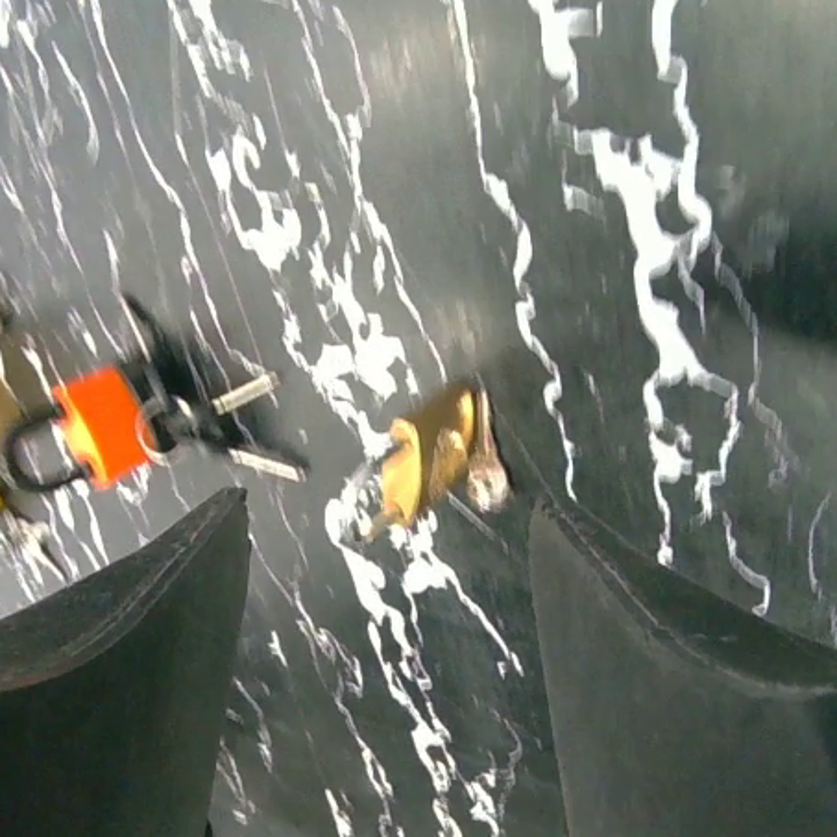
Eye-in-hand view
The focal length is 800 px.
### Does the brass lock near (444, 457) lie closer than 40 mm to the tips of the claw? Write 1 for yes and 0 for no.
0

